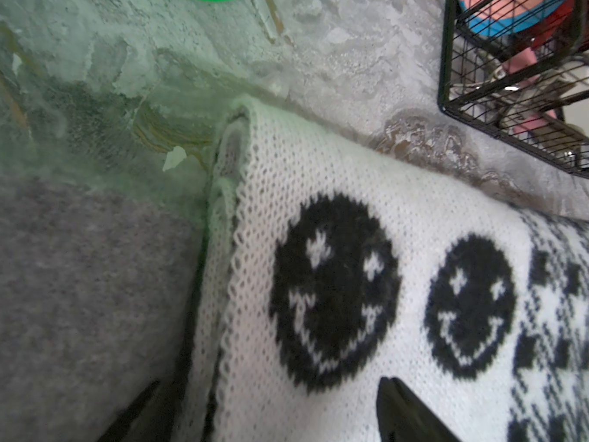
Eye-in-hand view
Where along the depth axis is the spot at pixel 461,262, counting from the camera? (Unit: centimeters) Around 14 cm.
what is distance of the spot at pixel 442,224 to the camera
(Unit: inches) It's 5 in away.
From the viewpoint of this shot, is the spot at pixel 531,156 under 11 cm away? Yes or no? No.
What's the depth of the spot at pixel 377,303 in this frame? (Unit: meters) I'd say 0.11 m.
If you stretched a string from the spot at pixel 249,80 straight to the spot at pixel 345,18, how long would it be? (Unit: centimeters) I'd say 7 cm.
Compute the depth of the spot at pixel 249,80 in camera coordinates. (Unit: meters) About 0.14 m.
